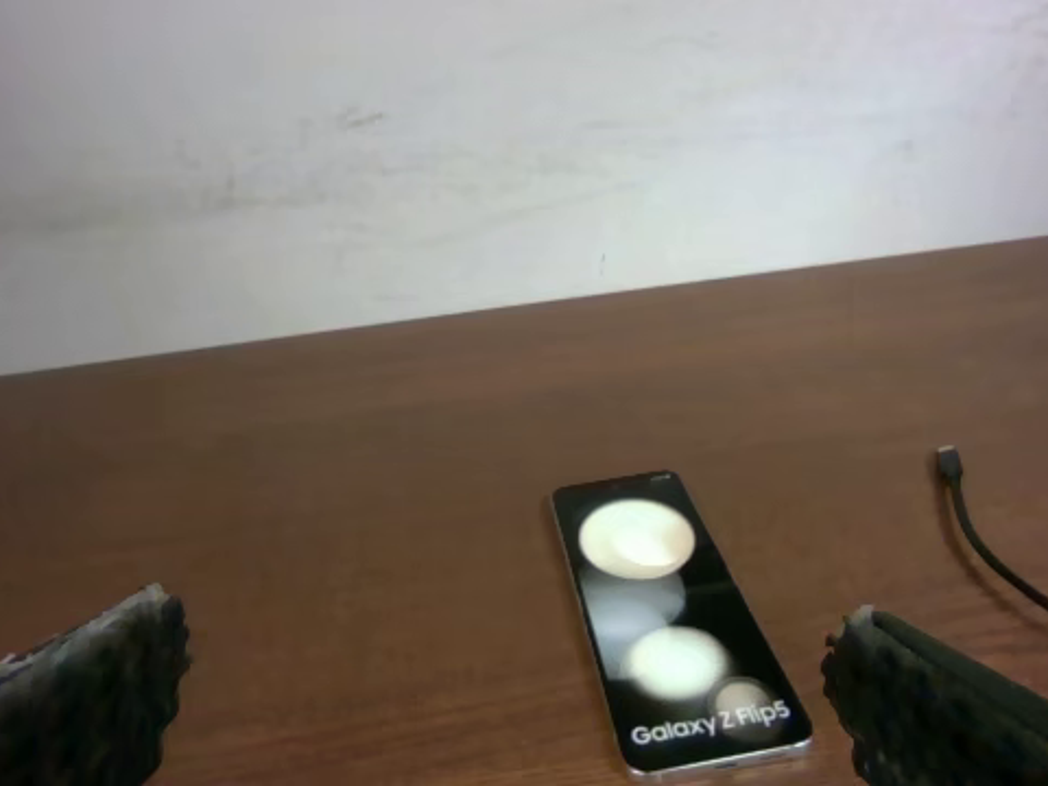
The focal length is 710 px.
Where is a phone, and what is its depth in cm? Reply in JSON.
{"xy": [704, 706], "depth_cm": 26.7}
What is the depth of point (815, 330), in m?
0.533
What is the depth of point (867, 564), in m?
0.328
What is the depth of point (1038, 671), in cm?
27.2
